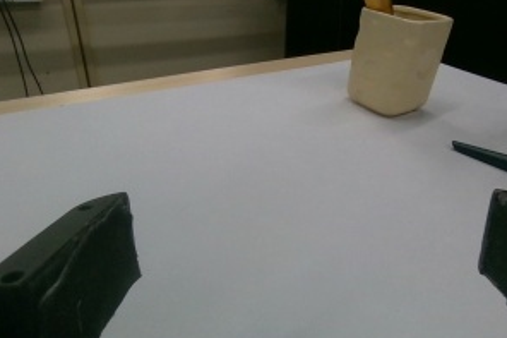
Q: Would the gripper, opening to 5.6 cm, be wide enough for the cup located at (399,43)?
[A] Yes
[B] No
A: [B]
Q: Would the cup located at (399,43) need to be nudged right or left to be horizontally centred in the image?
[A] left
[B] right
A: [A]
